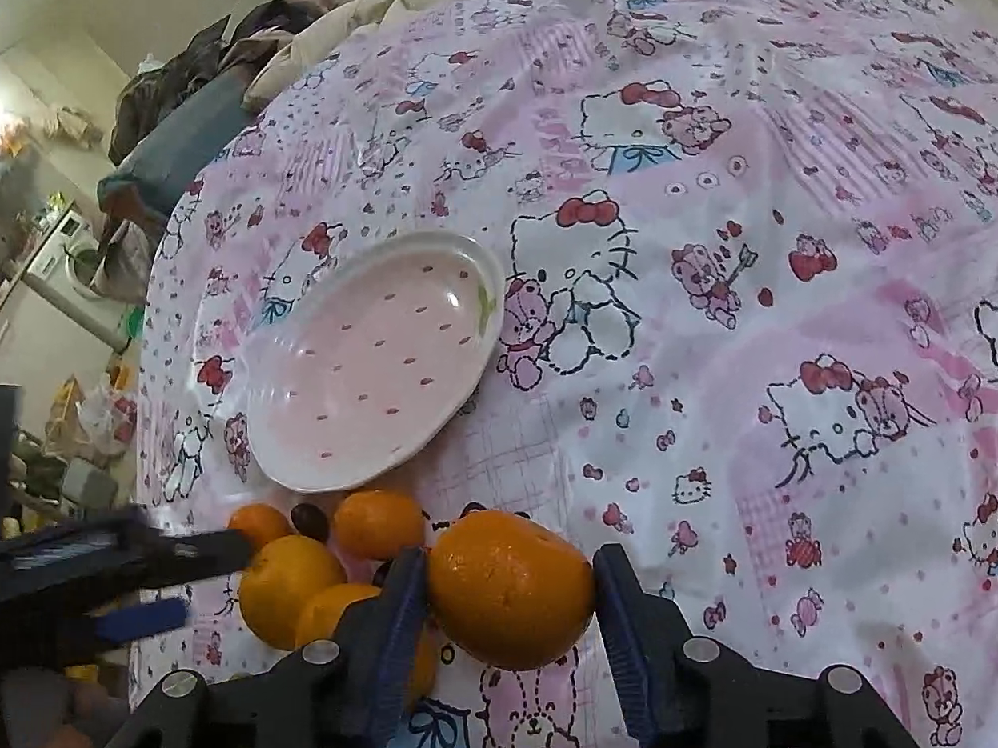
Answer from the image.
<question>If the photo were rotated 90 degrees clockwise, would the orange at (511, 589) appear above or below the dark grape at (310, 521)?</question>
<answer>below</answer>
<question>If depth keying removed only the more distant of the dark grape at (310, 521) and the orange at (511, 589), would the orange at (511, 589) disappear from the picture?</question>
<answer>no</answer>
